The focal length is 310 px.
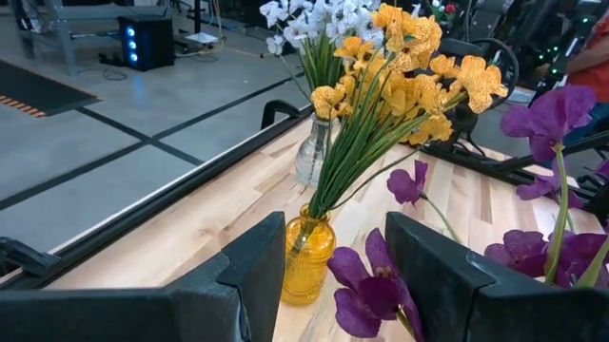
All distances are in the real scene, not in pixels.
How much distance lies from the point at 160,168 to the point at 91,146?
1.608ft

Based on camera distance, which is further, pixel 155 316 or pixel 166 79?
pixel 166 79

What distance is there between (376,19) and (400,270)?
0.210 meters

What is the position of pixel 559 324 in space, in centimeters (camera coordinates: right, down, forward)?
(3.4, 2.0, 4.1)

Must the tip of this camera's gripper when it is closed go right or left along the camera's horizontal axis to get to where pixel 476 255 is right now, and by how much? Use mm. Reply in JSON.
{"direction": "right", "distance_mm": 30}

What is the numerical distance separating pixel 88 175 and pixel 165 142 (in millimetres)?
532

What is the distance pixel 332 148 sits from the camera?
0.932 feet

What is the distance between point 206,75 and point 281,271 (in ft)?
11.944

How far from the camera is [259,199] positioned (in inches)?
20.52

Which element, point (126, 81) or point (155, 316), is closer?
point (155, 316)

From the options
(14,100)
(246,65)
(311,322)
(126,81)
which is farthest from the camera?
(246,65)

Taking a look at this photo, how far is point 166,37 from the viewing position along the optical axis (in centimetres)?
327.1

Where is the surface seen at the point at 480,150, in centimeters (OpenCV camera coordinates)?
(45.7, -6.3, 81.2)

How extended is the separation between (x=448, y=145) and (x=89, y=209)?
5.299ft

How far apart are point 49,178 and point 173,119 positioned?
972mm

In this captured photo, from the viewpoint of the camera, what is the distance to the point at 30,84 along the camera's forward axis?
97.54 inches

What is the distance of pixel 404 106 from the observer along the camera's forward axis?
232 millimetres

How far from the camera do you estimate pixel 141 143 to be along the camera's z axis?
2.059m

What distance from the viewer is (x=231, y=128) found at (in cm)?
249.0

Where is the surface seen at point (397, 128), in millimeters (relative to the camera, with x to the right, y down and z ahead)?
(71, -36, 244)

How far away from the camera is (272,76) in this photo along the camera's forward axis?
12.302ft

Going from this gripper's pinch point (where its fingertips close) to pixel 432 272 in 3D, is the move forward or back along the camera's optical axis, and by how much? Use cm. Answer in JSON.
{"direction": "back", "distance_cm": 3.6}

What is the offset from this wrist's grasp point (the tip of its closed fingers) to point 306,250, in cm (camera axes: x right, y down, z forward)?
(-1.1, 6.4, 22.5)

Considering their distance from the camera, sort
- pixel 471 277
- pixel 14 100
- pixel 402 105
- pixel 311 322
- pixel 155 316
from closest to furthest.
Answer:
pixel 155 316, pixel 471 277, pixel 402 105, pixel 311 322, pixel 14 100

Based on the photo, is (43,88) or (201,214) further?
(43,88)

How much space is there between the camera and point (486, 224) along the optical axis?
0.585 m

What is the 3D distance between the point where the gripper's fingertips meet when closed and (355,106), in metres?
0.173
